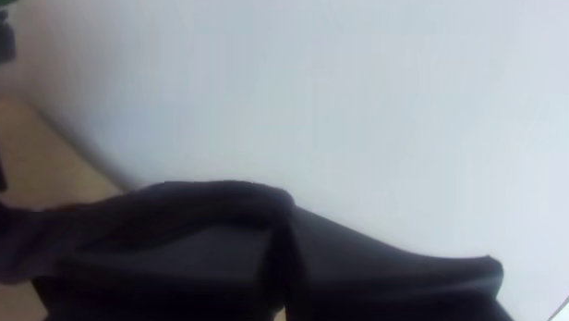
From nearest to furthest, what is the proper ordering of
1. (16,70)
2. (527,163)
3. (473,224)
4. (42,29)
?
(527,163) → (473,224) → (42,29) → (16,70)

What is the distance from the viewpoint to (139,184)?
716 millimetres

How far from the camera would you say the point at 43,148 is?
21.21 inches

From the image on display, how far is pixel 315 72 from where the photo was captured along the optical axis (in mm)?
528

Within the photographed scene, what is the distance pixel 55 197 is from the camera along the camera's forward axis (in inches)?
18.13

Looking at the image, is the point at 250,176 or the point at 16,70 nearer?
the point at 250,176

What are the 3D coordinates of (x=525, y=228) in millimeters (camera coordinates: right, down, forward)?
(484, 153, 496)

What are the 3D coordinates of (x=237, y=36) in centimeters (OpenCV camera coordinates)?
(-8.6, -22.5, 54.5)

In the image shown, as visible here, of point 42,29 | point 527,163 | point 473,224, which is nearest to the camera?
point 527,163

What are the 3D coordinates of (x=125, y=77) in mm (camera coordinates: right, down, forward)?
(-364, -182, 641)

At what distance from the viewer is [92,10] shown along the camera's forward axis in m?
0.620

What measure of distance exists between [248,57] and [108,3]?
0.401m

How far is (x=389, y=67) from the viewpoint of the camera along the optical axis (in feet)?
1.609

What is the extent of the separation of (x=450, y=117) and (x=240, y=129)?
38.3cm

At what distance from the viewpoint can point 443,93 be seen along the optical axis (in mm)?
477

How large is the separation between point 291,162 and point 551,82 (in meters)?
0.520

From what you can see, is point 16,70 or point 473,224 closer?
point 473,224

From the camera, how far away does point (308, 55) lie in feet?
1.713

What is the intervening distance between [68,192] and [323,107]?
496 millimetres

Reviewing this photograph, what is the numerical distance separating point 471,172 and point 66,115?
99.0cm

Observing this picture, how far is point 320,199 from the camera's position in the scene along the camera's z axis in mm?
597

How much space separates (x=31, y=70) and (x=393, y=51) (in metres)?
1.039

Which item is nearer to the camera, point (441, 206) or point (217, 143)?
point (441, 206)
